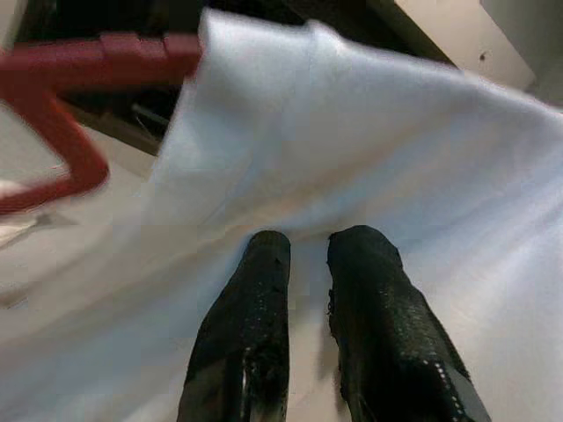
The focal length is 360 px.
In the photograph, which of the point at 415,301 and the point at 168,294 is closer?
the point at 415,301

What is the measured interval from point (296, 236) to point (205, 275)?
27 mm

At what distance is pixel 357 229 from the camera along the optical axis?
3.11 inches

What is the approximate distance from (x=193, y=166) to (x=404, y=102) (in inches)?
1.80

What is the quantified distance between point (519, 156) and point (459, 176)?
1.7 cm

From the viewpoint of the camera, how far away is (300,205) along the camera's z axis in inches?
3.52

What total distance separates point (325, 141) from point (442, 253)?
49mm

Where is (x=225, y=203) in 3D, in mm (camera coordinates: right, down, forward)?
(-13, -1, 84)

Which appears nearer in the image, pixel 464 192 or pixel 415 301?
pixel 415 301

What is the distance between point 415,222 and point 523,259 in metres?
0.033

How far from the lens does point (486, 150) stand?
3.56 inches

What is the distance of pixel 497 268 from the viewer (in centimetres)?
9.8

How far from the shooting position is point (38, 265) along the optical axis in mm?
321

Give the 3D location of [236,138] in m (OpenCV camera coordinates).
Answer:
(-0.009, -0.014, 0.072)

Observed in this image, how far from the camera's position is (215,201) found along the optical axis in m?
0.083

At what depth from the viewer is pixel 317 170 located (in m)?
0.083

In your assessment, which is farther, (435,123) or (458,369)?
(435,123)

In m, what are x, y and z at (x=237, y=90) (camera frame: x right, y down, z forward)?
(-0.008, -0.021, 0.064)

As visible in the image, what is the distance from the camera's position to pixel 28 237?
0.348 metres

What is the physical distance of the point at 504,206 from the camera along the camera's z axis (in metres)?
0.100
